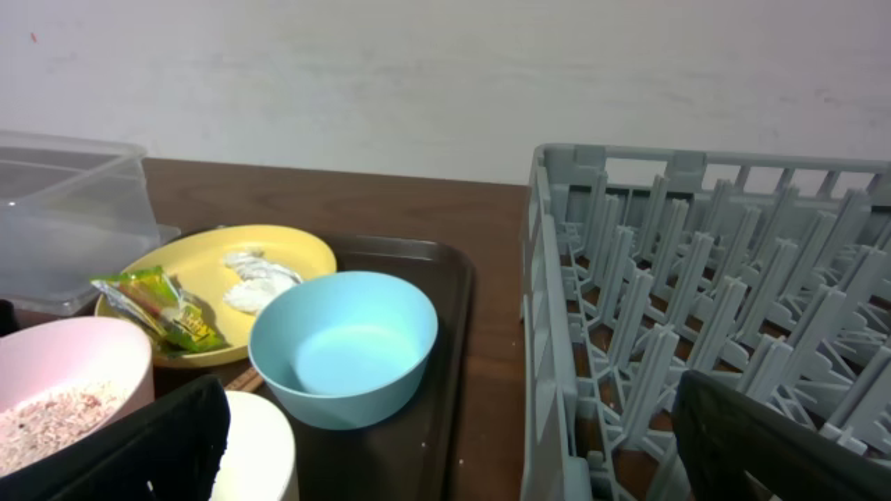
When the gripper slides sideways to push the snack wrapper, which side of the gripper trails, left or right, from the camera's view?
Answer:
Right.
Would the snack wrapper survive a crop that discards everything to the left of the gripper?
Answer:
No.
